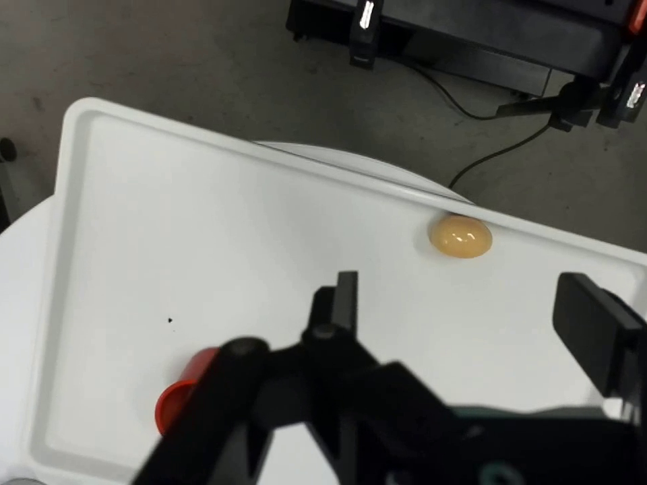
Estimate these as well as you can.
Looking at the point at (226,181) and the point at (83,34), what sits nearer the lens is the point at (226,181).
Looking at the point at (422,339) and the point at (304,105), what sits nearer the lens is the point at (422,339).
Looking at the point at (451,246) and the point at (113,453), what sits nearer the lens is the point at (451,246).
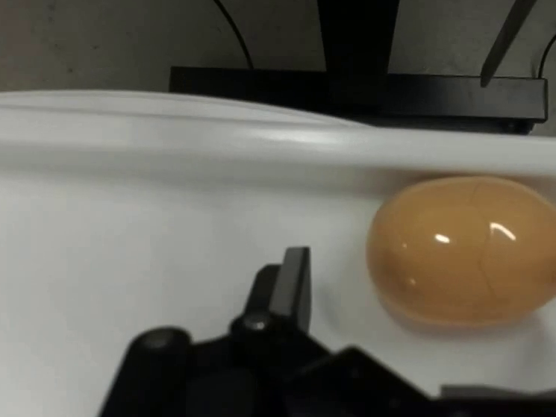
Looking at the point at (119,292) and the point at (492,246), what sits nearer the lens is the point at (492,246).
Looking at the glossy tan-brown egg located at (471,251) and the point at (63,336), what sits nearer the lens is the glossy tan-brown egg located at (471,251).
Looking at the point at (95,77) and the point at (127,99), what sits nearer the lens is the point at (127,99).
